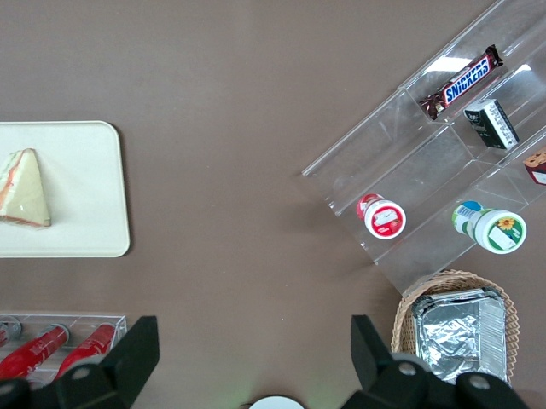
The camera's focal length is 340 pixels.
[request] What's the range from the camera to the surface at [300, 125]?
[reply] It's about 58.4 centimeters away.
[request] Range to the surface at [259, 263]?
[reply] 63.8 centimeters.
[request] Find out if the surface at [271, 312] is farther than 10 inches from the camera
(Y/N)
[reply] Y
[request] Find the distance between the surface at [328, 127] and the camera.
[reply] The surface at [328, 127] sits about 58.3 centimeters away.
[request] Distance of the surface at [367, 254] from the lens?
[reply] Roughly 62.8 centimeters from the viewpoint.
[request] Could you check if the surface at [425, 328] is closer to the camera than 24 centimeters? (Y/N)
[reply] N
